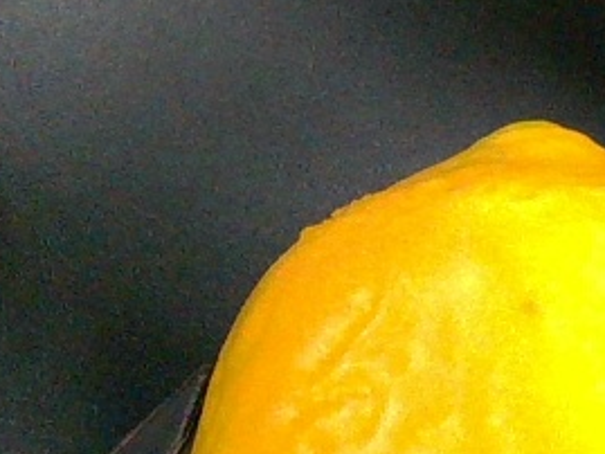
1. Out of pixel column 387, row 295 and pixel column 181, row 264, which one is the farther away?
Pixel column 181, row 264.
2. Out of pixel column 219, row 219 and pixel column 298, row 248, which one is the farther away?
Pixel column 219, row 219.
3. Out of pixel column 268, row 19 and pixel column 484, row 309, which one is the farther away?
Pixel column 268, row 19.
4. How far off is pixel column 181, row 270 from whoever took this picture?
Around 12.3 centimetres.
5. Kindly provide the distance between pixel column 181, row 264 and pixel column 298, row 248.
Around 4.4 centimetres.
